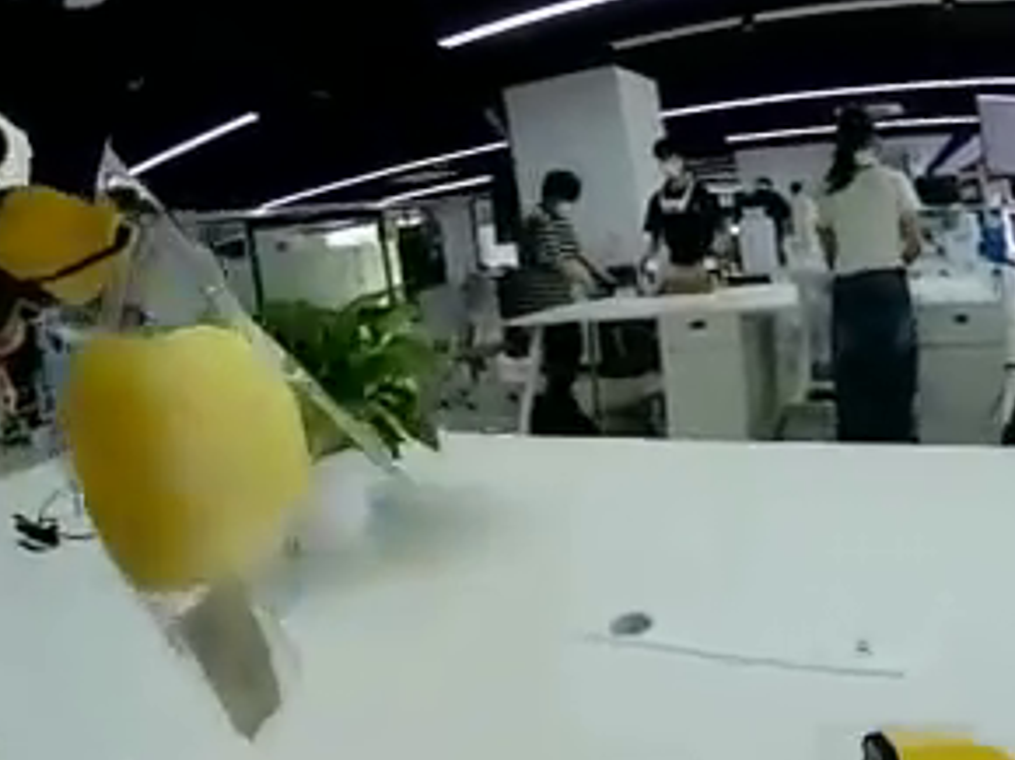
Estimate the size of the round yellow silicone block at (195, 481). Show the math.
Actual span ≈ 6.4 cm
Endpoints: (166, 335), (215, 582)
Span in the image = sqrt((215 - 166)^2 + (582 - 335)^2) = 252 px
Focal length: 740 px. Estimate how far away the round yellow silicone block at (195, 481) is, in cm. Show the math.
Distance = focal length * actual span / span in the image = 740 * 6.4 / 252 = 18.8 cm
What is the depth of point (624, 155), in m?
5.356
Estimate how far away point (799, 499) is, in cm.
82.5
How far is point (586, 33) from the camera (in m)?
4.732
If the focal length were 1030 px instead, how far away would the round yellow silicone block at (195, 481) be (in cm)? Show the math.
Distance = focal length * actual span / span in the image = 1030 * 6.4 / 252 = 26.2 cm
